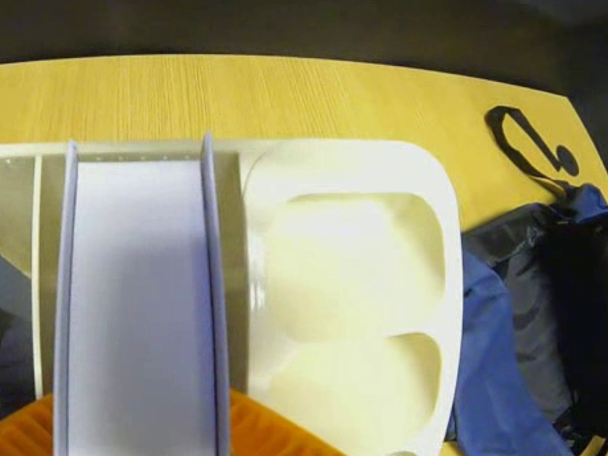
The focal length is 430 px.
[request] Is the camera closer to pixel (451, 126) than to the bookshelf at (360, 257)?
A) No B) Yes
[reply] A
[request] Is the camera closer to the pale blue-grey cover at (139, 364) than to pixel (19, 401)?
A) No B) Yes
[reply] B
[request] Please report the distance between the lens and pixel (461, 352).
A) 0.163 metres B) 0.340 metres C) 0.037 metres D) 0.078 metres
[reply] B
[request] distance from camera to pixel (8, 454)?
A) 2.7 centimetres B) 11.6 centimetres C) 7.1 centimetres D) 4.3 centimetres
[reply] C
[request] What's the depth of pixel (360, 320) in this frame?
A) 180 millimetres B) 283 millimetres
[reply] A
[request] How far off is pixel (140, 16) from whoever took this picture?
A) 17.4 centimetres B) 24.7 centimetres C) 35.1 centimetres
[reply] C
